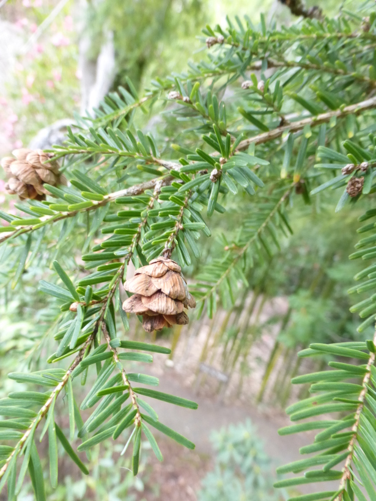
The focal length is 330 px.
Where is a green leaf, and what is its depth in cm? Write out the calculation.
Location: (166, 398)
Opposite edges: (133, 388), (197, 406)
Size in pixels = √((197 - 133)² + (406 - 388)²) = 66 px
Physical size ≈ 1.6 cm
Distance from the camera = focal length × physical size / size in pixels = 330 × 1.6 / 66 = 8.0 cm
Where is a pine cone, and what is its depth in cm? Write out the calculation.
Location: (159, 295)
Opposite edges: (153, 259), (164, 326)
Size in pixels = √((164 - 153)² + (326 - 259)²) = 68 px
Physical size ≈ 1.7 cm
Distance from the camera = focal length × physical size / size in pixels = 330 × 1.7 / 68 = 8.2 cm
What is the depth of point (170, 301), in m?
0.08
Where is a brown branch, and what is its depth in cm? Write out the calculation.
Location: (123, 374)
Opposite edges: (103, 322), (140, 424)
Size in pixels = √((140 - 103)² + (424 - 322)²) = 109 px
Physical size ≈ 2.8 cm
Distance from the camera = focal length × physical size / size in pixels = 330 × 2.8 / 109 = 8.5 cm
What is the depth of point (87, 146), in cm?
11.6
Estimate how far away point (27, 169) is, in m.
0.11
